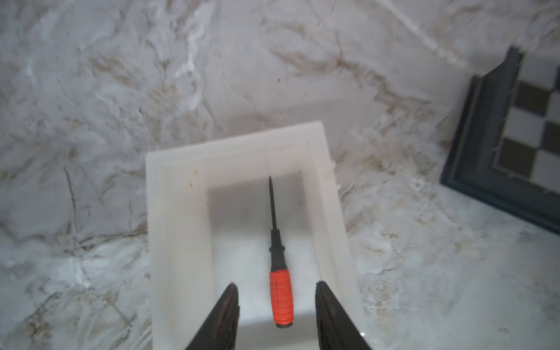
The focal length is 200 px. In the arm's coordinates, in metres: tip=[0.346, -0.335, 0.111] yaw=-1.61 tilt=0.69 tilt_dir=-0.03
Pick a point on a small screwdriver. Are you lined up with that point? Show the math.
Small screwdriver: at (275, 251)
Where the gripper would land, going straight down: (278, 259)
Offset right in the image: about -0.003 m
Offset up in the image: about 0.007 m
Image right, in the arm's axes = (cos(yaw), sin(yaw)) = (cos(-1.61), sin(-1.61)) = (-0.039, -0.999)
Image up, in the arm's axes = (-sin(yaw), cos(yaw)) = (0.999, -0.039)
Move = offset right * image right + offset up * image up = -0.003 * (-0.039, -0.999) + 0.007 * (0.999, -0.039) = (0.007, 0.003) m
Goal = tip + move = (0.346, -0.335) + (0.007, 0.003) = (0.353, -0.332) m
Distance to move = sqrt(0.007^2 + 0.003^2) = 0.008 m
Lined up (within 0.02 m)? 0.008 < 0.02, so yes
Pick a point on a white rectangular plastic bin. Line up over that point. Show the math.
White rectangular plastic bin: at (179, 211)
Where the gripper would land, going straight down: (278, 259)
Offset right in the image: about -0.074 m
Offset up in the image: about 0.038 m
Image right, in the arm's axes = (cos(yaw), sin(yaw)) = (cos(-1.61), sin(-1.61)) = (-0.039, -0.999)
Image up, in the arm's axes = (-sin(yaw), cos(yaw)) = (0.999, -0.039)
Move = offset right * image right + offset up * image up = -0.074 * (-0.039, -0.999) + 0.038 * (0.999, -0.039) = (0.041, 0.072) m
Goal = tip + move = (0.346, -0.335) + (0.041, 0.072) = (0.387, -0.263) m
Distance to move = sqrt(0.041^2 + 0.072^2) = 0.083 m
Lined up before the move (within 0.02 m)? 0.083 >= 0.02, so no
